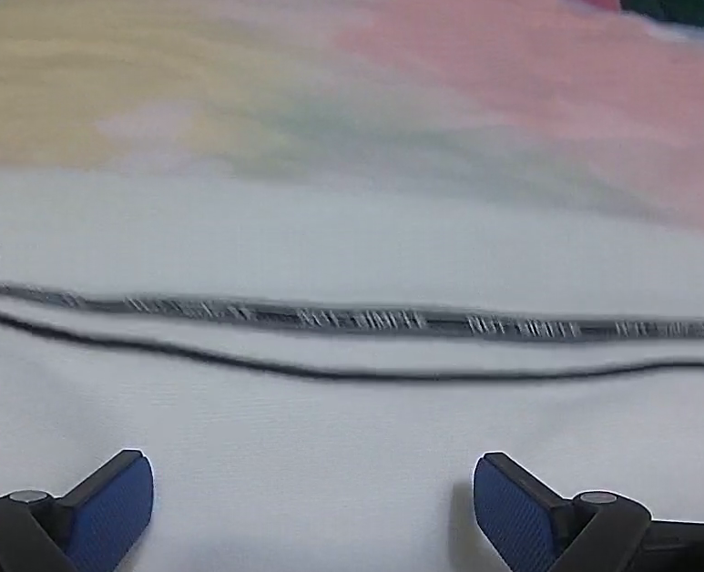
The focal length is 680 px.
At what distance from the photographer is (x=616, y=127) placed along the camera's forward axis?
0.43 m

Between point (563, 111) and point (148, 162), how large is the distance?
0.27m

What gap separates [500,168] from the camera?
1.234 ft

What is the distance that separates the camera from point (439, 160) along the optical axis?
37.1cm

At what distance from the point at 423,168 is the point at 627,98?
0.21 m

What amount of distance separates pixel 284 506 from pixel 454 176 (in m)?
0.24

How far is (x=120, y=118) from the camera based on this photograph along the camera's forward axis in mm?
357

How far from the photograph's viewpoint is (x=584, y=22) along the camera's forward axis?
1.792 feet

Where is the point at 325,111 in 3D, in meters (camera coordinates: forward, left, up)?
(0.389, 0.015, 0.102)

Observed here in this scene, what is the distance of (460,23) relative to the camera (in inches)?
19.54

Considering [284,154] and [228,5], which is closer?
[284,154]

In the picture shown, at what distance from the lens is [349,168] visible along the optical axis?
353 mm

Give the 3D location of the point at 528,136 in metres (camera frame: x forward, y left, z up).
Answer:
(0.408, -0.110, 0.093)

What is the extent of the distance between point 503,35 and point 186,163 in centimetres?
29.1

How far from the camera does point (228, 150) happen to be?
1.148 ft

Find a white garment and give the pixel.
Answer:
[310,414]

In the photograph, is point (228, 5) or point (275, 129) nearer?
point (275, 129)
